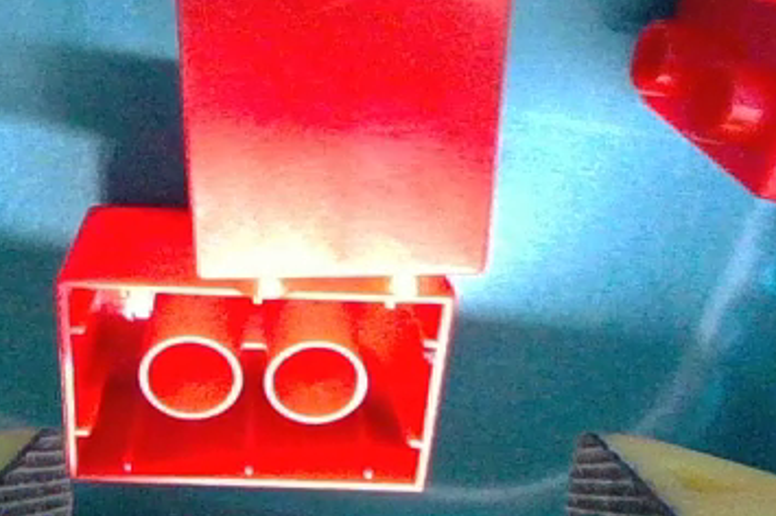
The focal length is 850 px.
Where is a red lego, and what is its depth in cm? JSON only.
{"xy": [302, 383], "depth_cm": 11.4}
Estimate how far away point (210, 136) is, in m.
0.09
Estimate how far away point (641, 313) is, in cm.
13.1
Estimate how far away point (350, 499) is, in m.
0.14
